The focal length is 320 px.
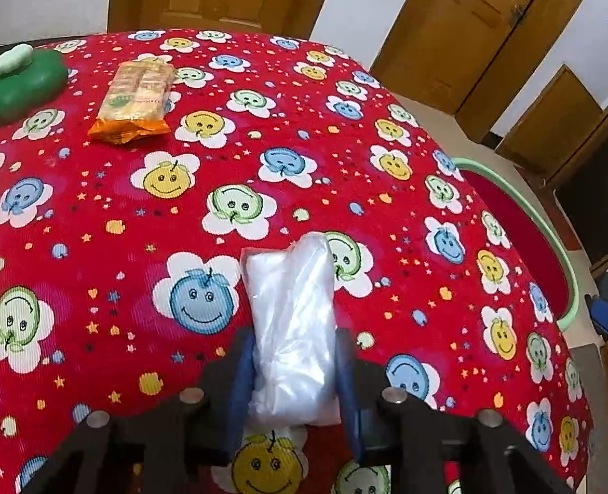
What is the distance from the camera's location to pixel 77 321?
10.2cm

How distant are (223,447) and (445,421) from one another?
0.06 metres

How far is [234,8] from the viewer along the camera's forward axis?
1.26m

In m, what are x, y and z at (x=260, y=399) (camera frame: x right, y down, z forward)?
(-0.014, 0.049, 0.095)

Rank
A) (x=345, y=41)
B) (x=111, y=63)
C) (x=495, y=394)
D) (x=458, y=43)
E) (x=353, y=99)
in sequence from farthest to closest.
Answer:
(x=458, y=43), (x=345, y=41), (x=353, y=99), (x=111, y=63), (x=495, y=394)

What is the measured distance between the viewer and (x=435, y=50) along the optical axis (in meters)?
1.55

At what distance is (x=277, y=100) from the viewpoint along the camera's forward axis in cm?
23.5

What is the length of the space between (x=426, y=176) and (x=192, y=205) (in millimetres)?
179

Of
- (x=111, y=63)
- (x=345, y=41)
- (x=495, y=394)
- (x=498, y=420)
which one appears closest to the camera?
(x=498, y=420)

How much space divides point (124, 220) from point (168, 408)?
98 millimetres

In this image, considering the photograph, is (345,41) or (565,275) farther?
(345,41)

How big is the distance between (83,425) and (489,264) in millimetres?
243

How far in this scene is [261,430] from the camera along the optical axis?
0.10 m

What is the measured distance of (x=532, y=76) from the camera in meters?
1.41

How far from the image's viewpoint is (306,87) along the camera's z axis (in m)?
0.27

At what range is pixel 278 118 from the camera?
22.0cm

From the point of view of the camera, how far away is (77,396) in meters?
0.09

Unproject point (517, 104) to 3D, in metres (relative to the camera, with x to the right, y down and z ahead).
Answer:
(1.406, -0.945, 1.603)

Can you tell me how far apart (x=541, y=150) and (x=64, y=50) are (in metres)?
2.75

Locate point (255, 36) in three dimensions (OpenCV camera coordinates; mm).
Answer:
(-56, -249, 315)

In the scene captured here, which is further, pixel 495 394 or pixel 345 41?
pixel 345 41

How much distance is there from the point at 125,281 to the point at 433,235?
0.18 metres

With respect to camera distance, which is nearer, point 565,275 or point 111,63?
point 111,63
